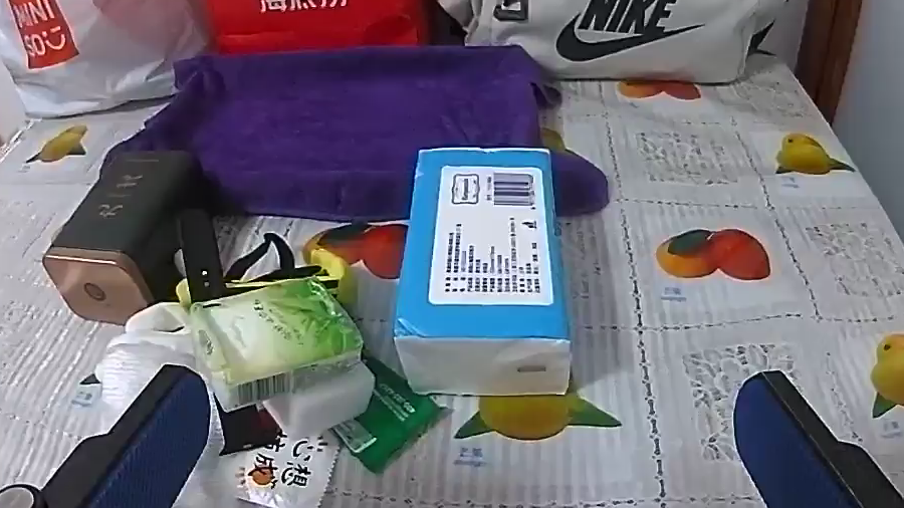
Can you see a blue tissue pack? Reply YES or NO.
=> YES
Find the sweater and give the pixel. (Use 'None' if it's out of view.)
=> None
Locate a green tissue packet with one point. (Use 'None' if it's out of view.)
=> (275, 336)
